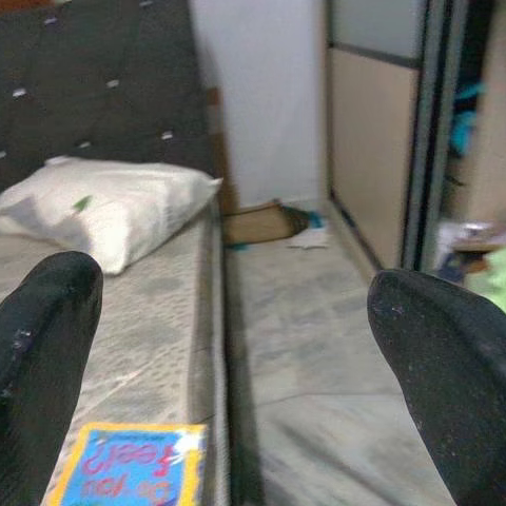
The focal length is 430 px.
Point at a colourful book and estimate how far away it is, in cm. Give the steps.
Location: (134, 464)
Endpoints: (65, 464), (203, 464)
Size in the image = 203 - 65 = 138 px
Actual size ~ 16.3 cm
Distance from the camera = focal length * actual size / size in the image = 430 * 16.3 / 138 = 50.8 cm
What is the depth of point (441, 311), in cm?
7.5
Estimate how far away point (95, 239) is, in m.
0.913
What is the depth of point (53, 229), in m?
1.039
